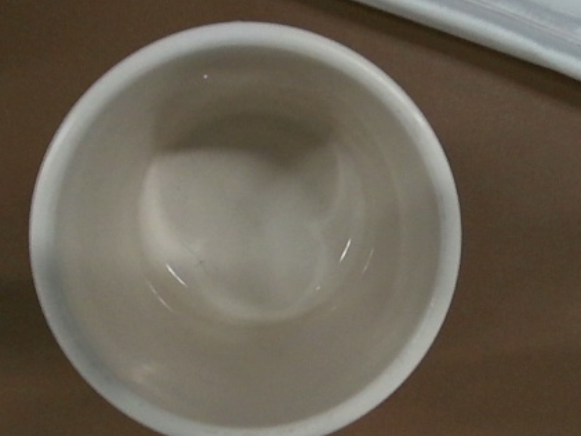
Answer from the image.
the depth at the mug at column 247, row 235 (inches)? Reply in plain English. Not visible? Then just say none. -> Roughly 8.0 inches.
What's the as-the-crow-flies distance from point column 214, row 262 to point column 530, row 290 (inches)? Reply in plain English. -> Somewhere around 5.4 inches.
